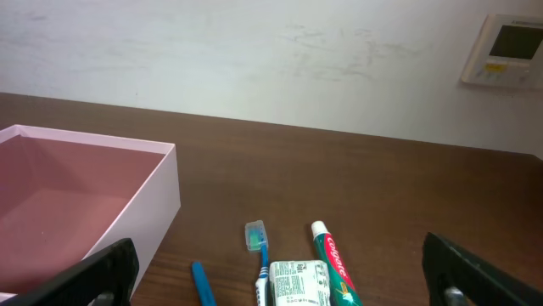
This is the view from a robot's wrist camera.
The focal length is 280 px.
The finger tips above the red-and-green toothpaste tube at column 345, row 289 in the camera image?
yes

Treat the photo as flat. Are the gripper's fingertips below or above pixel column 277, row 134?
below

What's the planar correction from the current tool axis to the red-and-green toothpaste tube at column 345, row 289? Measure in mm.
right 71 millimeters, down 151 millimeters

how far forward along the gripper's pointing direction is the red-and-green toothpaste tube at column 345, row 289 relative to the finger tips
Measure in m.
0.108 meters

